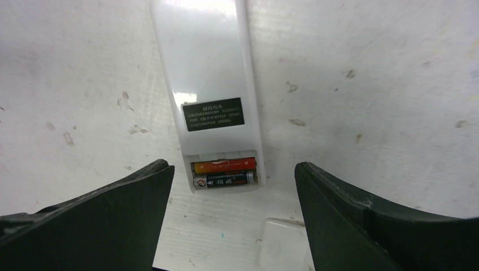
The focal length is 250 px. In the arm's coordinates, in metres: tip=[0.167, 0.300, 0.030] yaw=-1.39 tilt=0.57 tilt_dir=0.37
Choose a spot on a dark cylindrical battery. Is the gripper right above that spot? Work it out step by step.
Dark cylindrical battery: pixel (207, 180)
Spot straight below the gripper: (235, 156)
Error right in the image ~ -0.020 m
Error up in the image ~ -0.019 m
Image right, in the arm's axes = (cos(yaw), sin(yaw)) = (cos(-1.39), sin(-1.39)) = (0.180, -0.984)
Image up, in the arm's axes = (-sin(yaw), cos(yaw)) = (0.984, 0.180)
Move = error right * image right + error up * image up = -0.020 * (0.180, -0.984) + (-0.019) * (0.984, 0.180) = (-0.022, 0.016) m
Goal = tip + move = (0.167, 0.300) + (-0.022, 0.016) = (0.145, 0.316) m
Length of the move = sqrt((-0.022)**2 + 0.016**2) = 0.027 m
Lined up (within 0.02 m)? 0.027 >= 0.02, so no
